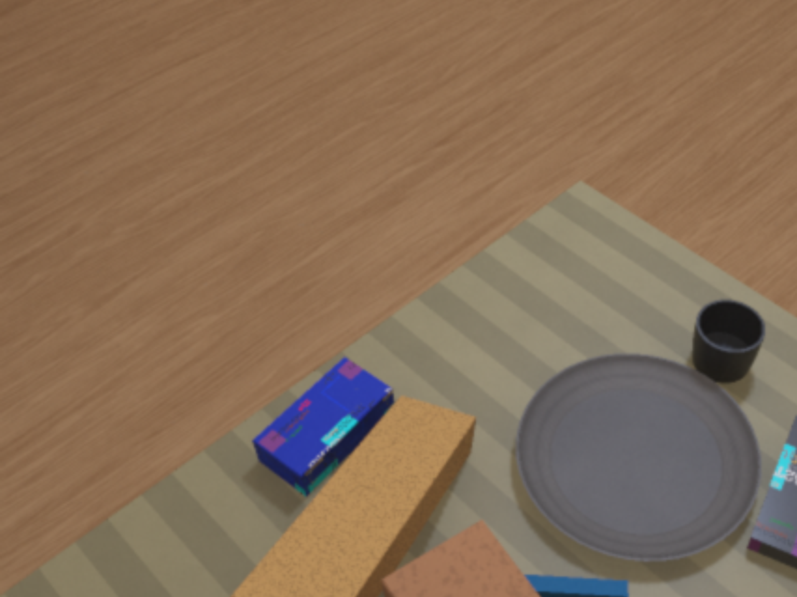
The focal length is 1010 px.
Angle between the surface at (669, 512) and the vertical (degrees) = 90
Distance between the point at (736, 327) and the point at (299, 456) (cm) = 31.1
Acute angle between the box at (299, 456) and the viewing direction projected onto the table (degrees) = 46
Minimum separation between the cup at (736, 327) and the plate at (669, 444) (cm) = 0.6
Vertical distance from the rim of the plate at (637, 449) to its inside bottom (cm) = 1.1
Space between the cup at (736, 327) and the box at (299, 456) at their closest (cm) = 20.6
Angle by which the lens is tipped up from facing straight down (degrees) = 42
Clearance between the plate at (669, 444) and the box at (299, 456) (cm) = 8.5
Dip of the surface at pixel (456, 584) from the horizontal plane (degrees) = 0
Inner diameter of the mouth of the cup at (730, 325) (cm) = 4.2
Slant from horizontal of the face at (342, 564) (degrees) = 25
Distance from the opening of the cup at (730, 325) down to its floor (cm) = 3.1
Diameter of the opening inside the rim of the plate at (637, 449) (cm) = 15.2
